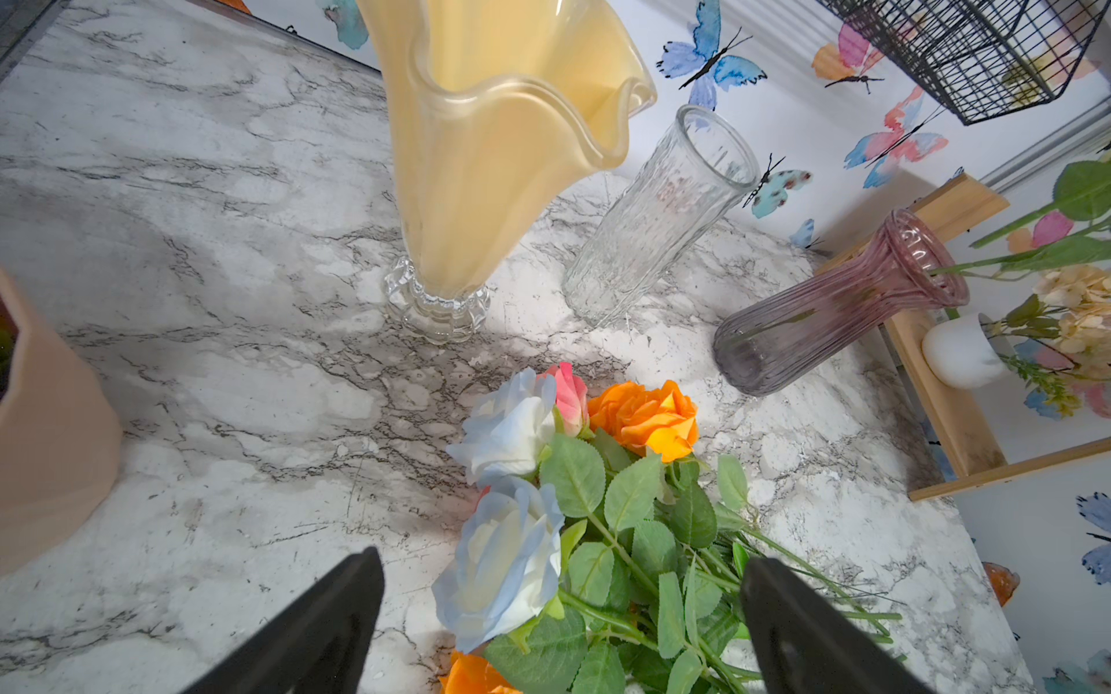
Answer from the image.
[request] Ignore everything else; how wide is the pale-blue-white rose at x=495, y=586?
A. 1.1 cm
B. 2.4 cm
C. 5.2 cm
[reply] C
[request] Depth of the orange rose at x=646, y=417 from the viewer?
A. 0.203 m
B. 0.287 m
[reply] B
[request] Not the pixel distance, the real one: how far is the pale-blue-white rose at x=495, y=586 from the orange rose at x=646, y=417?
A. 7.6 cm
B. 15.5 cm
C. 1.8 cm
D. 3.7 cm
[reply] B
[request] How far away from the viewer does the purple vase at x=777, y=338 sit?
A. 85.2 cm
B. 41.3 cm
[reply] B
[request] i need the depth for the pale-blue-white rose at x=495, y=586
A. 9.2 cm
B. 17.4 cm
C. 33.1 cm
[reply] B
